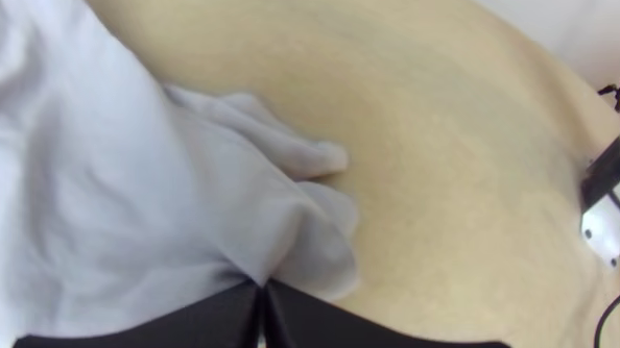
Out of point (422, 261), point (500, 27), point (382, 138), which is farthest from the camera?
point (500, 27)

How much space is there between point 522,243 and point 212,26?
287 mm

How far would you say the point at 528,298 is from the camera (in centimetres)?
18.4

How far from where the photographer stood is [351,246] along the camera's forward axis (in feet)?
0.589

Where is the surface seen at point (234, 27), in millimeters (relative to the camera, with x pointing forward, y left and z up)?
(280, 60, 124)

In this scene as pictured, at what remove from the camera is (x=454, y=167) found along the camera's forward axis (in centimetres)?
23.2

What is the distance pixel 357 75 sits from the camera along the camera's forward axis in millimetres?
269

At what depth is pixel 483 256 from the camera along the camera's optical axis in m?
0.195

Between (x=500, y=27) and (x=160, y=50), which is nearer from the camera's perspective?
(x=160, y=50)

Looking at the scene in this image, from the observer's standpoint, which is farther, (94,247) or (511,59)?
(511,59)

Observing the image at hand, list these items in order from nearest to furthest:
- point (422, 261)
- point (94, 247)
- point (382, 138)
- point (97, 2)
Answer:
point (94, 247) < point (422, 261) < point (382, 138) < point (97, 2)

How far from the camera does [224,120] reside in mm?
199

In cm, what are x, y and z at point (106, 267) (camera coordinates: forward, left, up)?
(14.7, 9.5, -4.4)

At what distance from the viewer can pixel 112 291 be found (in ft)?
0.460

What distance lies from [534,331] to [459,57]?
259 millimetres

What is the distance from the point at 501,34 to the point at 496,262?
0.341 meters

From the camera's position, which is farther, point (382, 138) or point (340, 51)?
point (340, 51)

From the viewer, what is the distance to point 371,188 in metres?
0.207

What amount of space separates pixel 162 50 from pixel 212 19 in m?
0.061

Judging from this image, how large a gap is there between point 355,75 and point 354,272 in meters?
0.157

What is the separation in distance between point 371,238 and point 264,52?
0.534 feet

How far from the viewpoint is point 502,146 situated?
259 millimetres

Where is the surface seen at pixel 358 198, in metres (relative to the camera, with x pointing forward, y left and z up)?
(0.201, -0.027, -0.014)
